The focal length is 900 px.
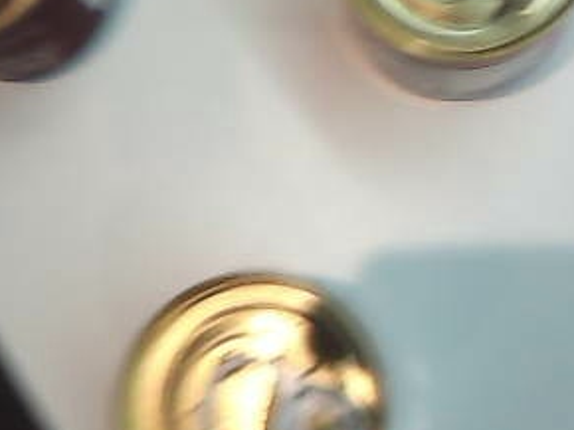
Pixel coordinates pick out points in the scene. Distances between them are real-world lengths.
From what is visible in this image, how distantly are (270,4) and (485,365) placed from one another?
10.3cm

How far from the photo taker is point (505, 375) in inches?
8.18

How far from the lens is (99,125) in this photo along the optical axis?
231 mm

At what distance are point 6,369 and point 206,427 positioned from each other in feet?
0.236

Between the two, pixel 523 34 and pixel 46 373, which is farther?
pixel 46 373

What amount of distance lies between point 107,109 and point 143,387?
8.0 centimetres

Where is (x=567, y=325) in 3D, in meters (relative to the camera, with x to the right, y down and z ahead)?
(0.064, 0.025, 0.207)

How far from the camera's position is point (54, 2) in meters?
0.209

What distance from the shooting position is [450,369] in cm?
21.0

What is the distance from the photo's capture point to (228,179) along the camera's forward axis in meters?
0.224

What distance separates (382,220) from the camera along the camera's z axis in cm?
21.7

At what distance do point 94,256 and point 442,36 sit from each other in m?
0.102

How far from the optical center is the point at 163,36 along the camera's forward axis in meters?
0.232

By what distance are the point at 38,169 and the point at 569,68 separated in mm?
134

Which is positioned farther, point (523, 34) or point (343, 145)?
point (343, 145)

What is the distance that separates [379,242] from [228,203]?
0.038m

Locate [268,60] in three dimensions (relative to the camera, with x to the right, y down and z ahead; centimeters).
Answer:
(-0.5, -3.9, 22.7)

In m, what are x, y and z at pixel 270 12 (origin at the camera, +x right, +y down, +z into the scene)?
(-0.004, -0.051, 0.228)

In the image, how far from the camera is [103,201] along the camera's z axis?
0.228 m

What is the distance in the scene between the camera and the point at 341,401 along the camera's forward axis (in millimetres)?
179
